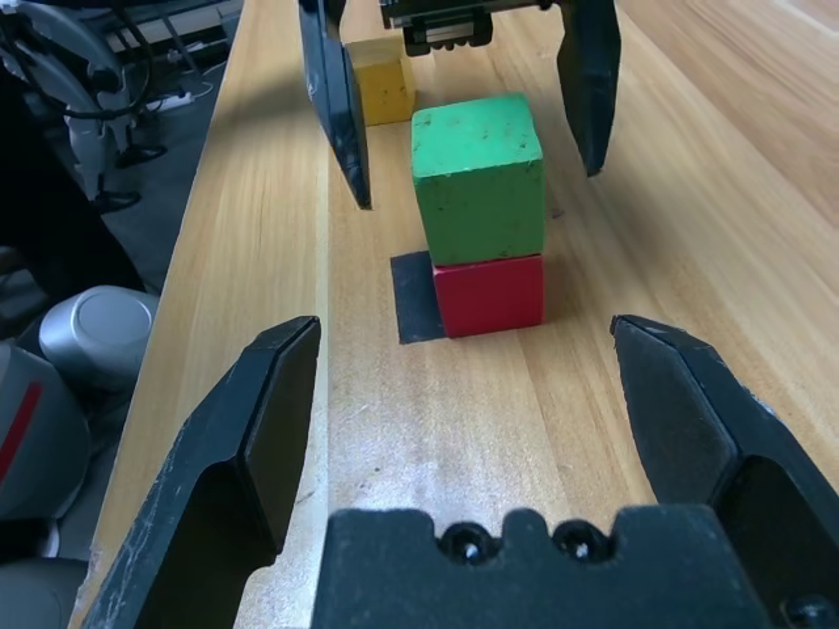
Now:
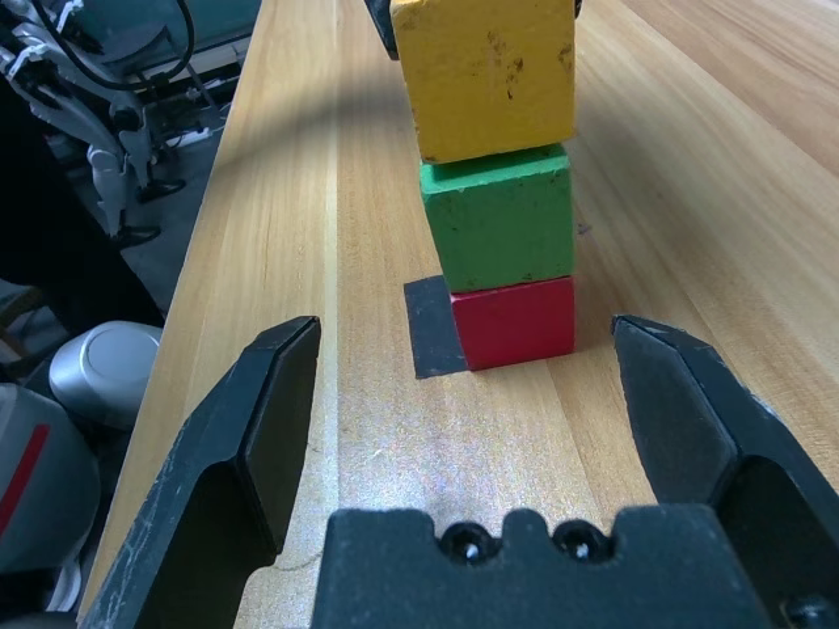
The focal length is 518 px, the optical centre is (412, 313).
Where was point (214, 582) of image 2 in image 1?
on the gripper
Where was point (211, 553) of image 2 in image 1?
on the gripper
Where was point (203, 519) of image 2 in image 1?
on the gripper
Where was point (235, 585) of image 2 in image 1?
on the gripper
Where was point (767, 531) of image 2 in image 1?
on the gripper
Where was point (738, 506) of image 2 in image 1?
on the gripper
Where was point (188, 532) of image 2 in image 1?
on the gripper
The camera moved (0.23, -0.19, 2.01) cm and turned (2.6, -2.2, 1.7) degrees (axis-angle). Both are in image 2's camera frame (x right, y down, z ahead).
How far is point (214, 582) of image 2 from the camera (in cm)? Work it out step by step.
In image 1: it moves with the camera, so can't triangulate
Depth ≈ 8.0 cm
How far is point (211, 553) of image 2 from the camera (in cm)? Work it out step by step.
In image 1: it moves with the camera, so can't triangulate
Depth ≈ 8.0 cm
